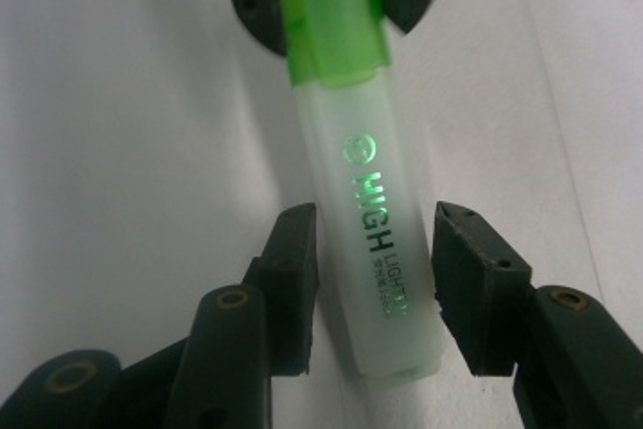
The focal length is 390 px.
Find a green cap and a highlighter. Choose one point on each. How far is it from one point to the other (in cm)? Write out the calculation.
Green cap: at (334, 29), depth ≈ 7.1 cm
Highlighter: at (340, 61), depth ≈ 7.2 cm
Difference in the image plane ≈ 0.5 cm
Depth difference = 7.2 - 7.1 = 0.1 cm
Straight-line distance = √(difference in the image plane² + depth difference²) = √(0.5² + 0.1²) = 0.5 cm
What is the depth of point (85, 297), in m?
0.107
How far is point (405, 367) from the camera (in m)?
0.090
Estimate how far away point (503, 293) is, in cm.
6.9
